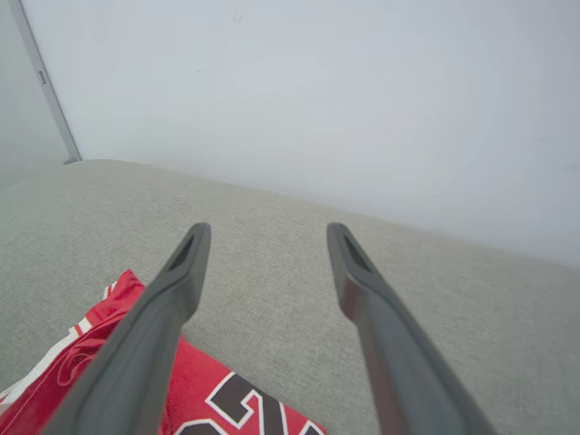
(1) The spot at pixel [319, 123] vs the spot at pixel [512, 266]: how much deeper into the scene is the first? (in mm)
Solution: by 200 mm
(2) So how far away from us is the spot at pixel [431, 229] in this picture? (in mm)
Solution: The spot at pixel [431, 229] sits about 562 mm away.
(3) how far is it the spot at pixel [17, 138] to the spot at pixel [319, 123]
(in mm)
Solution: 905 mm or so.
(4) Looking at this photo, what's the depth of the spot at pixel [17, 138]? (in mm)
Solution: Looks like 790 mm.
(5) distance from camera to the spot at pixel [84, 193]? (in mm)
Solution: Estimated at 468 mm.
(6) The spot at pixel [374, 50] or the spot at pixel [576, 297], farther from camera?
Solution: The spot at pixel [374, 50], I'd say.
